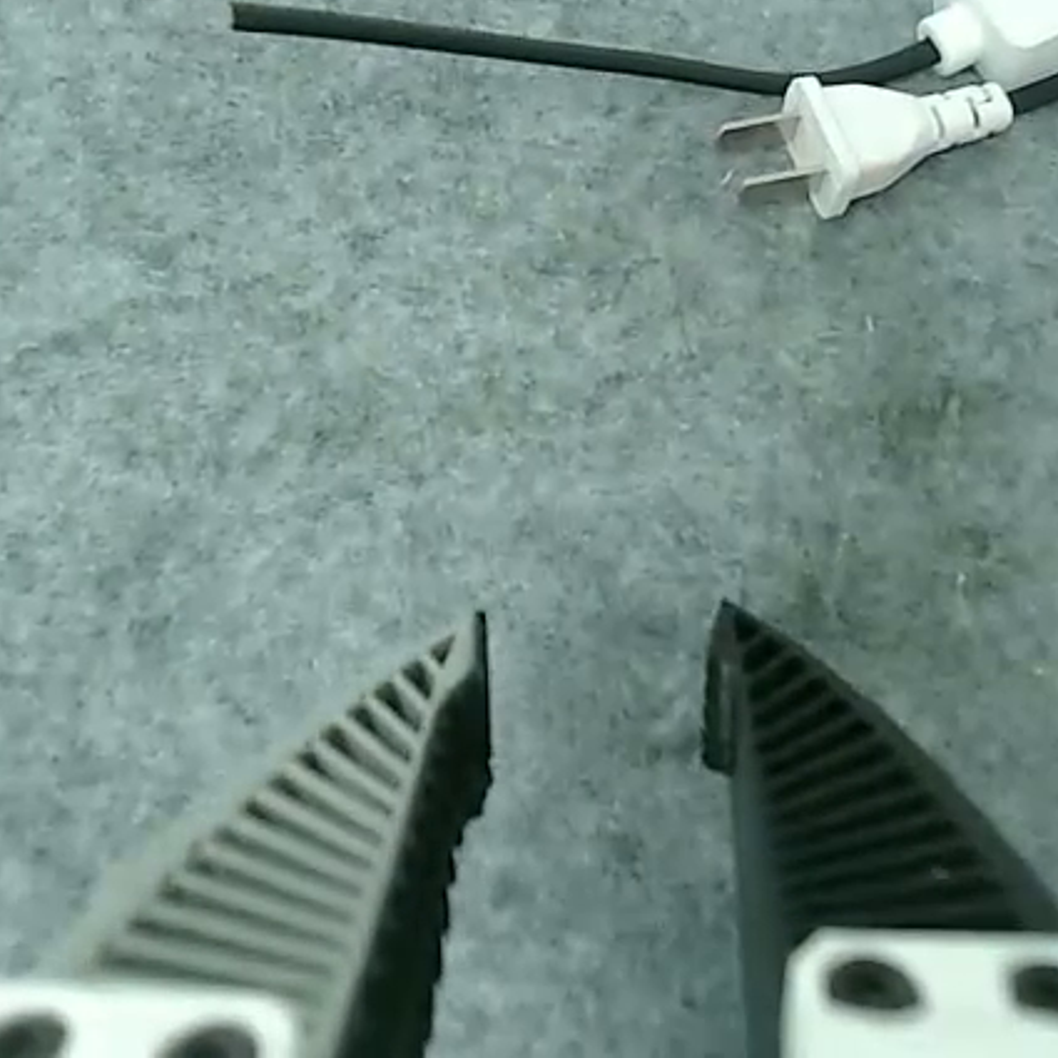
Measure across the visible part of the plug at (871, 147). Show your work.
Real span ≈ 1.6 cm
Opposite edges: (838, 84), (890, 184)
Apparent span = √((890 - 838)² + (184 - 84)²) = 113 px
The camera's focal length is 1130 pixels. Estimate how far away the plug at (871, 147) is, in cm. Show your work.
Depth = focal length × real span / apparent span = 1130 × 1.6 / 113 = 16.0 cm
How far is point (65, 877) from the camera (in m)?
0.143
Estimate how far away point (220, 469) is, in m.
0.160
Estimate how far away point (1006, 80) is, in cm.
16.9
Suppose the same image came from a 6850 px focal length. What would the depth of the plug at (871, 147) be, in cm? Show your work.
Depth = focal length × real span / apparent span = 6850 × 1.6 / 113 = 97.0 cm
